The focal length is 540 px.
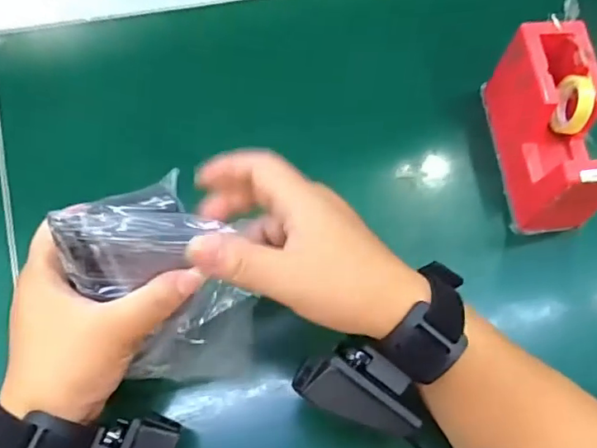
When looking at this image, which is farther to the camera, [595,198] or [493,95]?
[493,95]

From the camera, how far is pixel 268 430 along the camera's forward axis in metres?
0.36

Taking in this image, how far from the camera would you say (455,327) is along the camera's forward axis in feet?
0.83

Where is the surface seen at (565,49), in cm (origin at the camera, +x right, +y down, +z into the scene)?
(18.8, -12.2, 37.9)

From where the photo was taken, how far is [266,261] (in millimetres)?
240

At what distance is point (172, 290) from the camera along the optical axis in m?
0.29

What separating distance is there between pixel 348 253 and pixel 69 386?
0.493 feet

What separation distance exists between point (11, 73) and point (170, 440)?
305mm

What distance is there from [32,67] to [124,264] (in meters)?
0.24

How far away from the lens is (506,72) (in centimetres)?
39.8

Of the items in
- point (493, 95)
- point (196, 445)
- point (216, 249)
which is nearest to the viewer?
point (216, 249)

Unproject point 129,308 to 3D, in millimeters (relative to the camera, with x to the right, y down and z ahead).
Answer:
(-85, 44, 280)

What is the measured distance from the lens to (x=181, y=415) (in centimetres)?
34.8

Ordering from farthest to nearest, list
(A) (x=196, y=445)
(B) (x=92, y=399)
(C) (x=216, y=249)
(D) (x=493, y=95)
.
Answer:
(D) (x=493, y=95)
(A) (x=196, y=445)
(B) (x=92, y=399)
(C) (x=216, y=249)

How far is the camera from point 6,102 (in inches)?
16.90

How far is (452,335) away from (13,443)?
0.21m

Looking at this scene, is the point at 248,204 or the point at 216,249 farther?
the point at 248,204

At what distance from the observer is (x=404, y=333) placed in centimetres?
25.4

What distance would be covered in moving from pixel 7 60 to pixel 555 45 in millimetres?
406

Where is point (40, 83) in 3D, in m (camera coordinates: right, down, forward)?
(-0.194, -0.105, 0.445)

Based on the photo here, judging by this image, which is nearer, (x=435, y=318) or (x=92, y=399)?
(x=435, y=318)

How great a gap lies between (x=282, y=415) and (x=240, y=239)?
0.579ft

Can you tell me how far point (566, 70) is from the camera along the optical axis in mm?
380
